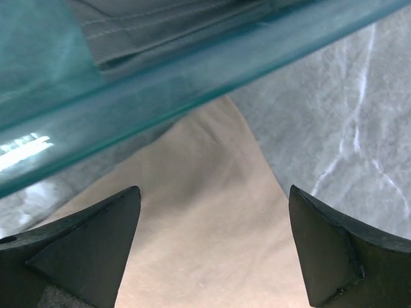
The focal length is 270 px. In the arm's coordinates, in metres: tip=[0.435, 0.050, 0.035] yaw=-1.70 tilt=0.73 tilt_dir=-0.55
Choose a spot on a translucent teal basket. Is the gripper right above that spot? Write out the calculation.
Translucent teal basket: pixel (204, 74)
Where the gripper would land: (202, 183)
Offset right in the image ≈ 0.001 m
Offset up in the image ≈ 0.066 m
Image right, in the arm's axes = (cos(yaw), sin(yaw)) = (cos(-1.70), sin(-1.70)) = (-0.129, -0.992)
Image up, in the arm's axes = (-sin(yaw), cos(yaw)) = (0.992, -0.129)
Move = offset right × image right + offset up × image up = 0.001 × (-0.129, -0.992) + 0.066 × (0.992, -0.129) = (0.065, -0.010) m
Goal = tip + move = (0.435, 0.050) + (0.065, -0.010) = (0.500, 0.040) m
Distance to move = √(0.065² + (-0.010)²) = 0.066 m
Lined up (within 0.02 m)? 0.066 ≥ 0.02, so no
